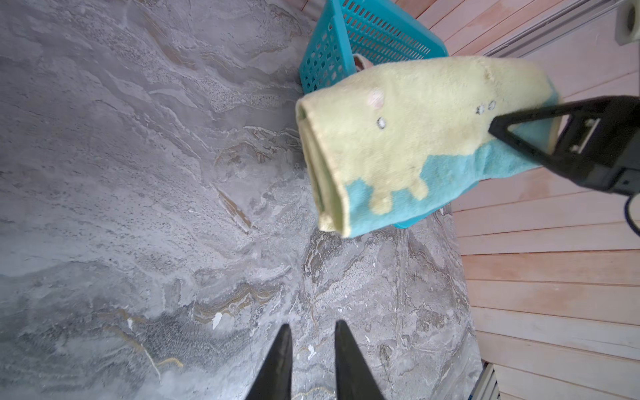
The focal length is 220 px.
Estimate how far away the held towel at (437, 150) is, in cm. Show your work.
Actual span ≈ 13.1 cm
Edge pixels: (419, 60), (448, 202)
Apparent span = √((448 - 419)² + (202 - 60)²) = 145 px
Depth = focal length · actual span / apparent span = 220 · 13.1 / 145 = 19.9 cm
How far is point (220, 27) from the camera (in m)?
0.250
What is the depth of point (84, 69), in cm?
17.1
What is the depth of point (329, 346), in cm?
27.4
